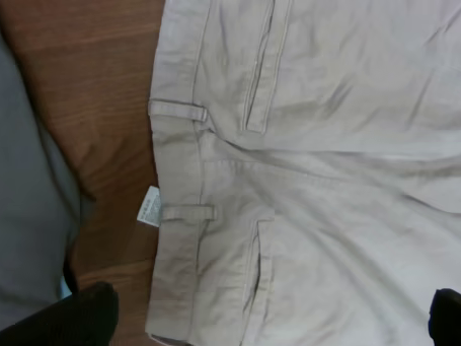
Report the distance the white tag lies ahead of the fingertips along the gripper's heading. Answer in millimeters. About 212 mm, forward only.
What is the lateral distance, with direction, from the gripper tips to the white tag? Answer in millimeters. That's 127 mm left.
